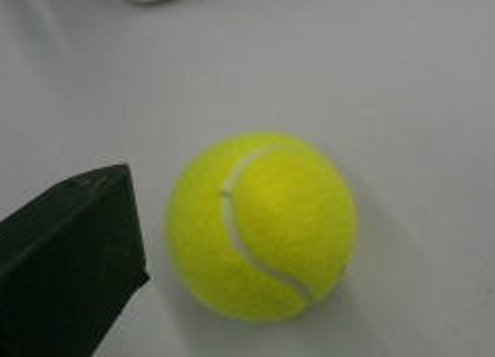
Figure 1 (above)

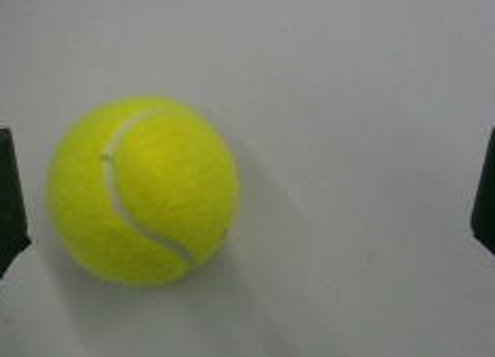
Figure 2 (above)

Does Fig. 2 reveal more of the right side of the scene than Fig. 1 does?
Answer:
yes
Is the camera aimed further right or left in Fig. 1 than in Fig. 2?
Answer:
left
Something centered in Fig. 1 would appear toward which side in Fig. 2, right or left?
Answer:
left
